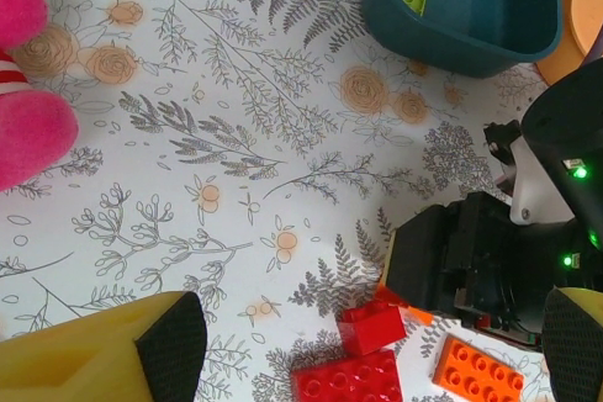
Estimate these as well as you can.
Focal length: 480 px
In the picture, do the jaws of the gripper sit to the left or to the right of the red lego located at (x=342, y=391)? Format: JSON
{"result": "right"}
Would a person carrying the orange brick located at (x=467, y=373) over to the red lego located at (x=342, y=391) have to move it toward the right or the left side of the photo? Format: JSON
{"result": "left"}
